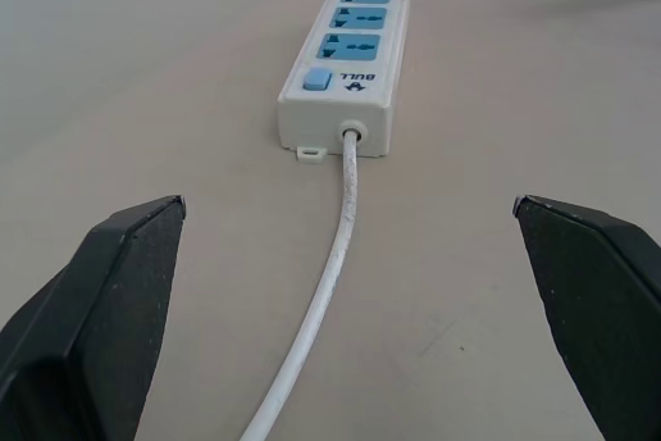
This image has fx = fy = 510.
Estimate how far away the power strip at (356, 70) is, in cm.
26.7
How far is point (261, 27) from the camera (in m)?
0.389
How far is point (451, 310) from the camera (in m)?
0.184
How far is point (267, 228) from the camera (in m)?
0.224
